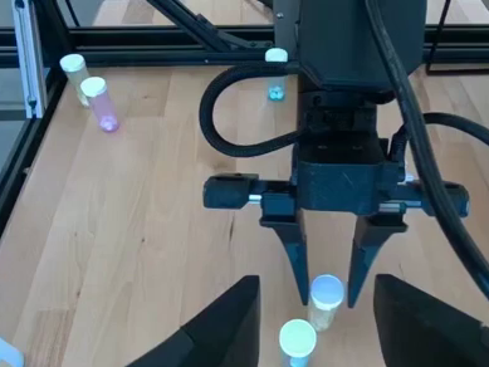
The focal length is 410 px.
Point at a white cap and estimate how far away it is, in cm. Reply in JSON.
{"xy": [297, 332], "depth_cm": 29.5}
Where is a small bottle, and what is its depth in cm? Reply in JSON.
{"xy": [93, 86], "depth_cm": 45.9}
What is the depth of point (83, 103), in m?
0.528
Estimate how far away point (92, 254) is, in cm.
40.0
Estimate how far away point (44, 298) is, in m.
0.372
